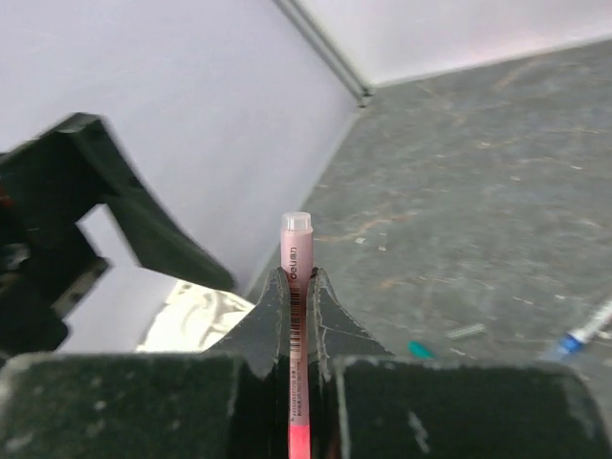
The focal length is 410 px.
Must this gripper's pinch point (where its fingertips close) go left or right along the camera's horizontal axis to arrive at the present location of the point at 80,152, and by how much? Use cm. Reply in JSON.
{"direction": "left", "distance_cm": 11.8}

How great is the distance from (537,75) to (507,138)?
105 mm

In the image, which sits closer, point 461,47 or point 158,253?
point 158,253

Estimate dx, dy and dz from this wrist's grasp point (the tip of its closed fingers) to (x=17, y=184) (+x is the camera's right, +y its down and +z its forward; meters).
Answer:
(-0.137, -0.039, 0.048)

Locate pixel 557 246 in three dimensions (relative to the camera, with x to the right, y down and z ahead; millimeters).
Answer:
(237, 16, 386)

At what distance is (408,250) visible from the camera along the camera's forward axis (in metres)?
0.51

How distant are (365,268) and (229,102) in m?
0.39

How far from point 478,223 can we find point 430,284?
8.7 cm

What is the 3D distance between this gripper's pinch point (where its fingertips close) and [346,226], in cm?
48.2

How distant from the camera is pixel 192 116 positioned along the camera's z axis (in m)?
0.70

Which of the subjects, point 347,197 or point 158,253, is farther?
point 347,197

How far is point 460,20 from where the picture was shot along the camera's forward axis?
0.61m

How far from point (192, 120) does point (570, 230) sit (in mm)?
570

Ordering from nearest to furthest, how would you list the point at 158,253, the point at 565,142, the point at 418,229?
the point at 158,253, the point at 565,142, the point at 418,229

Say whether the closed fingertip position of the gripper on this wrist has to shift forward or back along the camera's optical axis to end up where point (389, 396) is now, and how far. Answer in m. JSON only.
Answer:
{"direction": "back", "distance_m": 0.117}

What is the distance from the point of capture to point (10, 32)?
54.6 cm

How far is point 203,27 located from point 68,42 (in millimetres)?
208

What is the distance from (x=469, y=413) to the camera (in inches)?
1.24

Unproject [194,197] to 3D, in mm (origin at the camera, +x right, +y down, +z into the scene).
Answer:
(-194, -56, 718)

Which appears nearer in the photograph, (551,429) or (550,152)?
(551,429)

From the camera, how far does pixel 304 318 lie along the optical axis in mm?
97

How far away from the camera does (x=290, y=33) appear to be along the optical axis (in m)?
0.78

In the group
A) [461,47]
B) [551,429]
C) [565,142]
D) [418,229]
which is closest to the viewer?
[551,429]

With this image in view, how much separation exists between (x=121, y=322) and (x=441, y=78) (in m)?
0.66

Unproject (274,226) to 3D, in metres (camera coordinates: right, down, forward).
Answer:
(-0.061, -0.007, 0.813)

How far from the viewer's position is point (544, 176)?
438 mm

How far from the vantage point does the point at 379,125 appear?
0.72 meters
